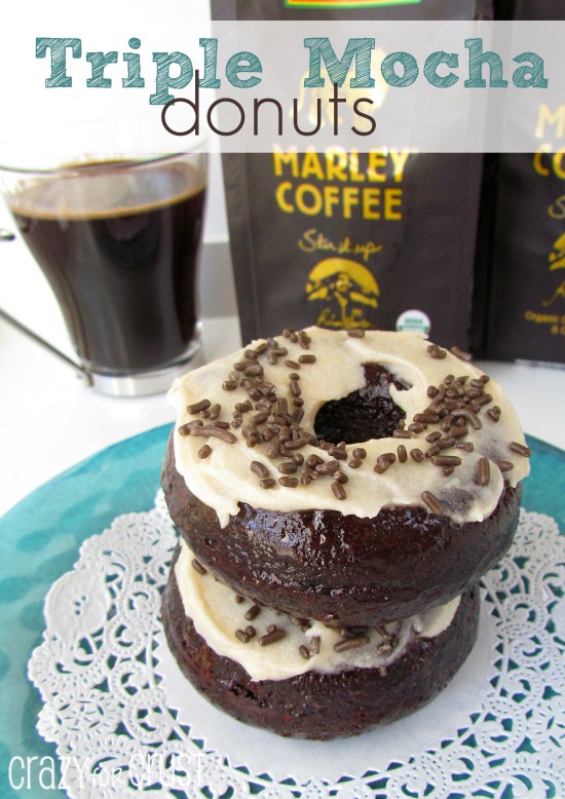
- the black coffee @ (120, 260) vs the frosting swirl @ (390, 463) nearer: frosting swirl
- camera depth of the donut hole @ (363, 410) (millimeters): 298
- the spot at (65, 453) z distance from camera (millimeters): 386
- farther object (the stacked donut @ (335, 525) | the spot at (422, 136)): spot at (422, 136)
